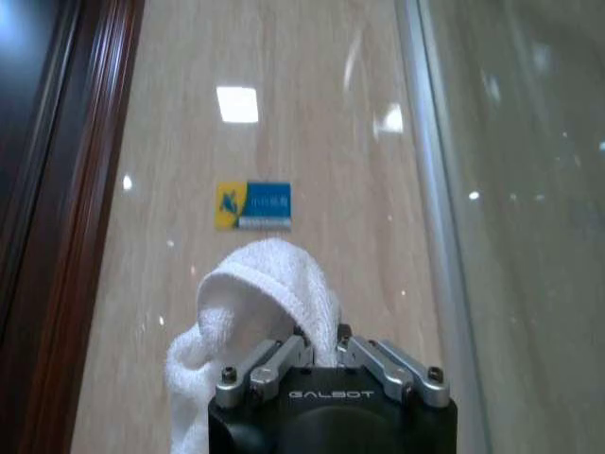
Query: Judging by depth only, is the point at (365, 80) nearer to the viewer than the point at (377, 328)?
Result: No.
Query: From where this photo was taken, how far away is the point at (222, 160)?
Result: 53.0 cm.
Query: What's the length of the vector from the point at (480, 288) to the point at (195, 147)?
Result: 51.0 cm.
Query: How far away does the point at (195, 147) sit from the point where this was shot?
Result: 53.4 cm.
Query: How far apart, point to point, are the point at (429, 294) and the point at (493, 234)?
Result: 13.8 cm.
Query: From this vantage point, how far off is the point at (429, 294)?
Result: 48.7 cm.
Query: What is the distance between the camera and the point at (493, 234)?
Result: 50.7 cm.
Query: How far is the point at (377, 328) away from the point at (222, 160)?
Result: 33.2 cm.
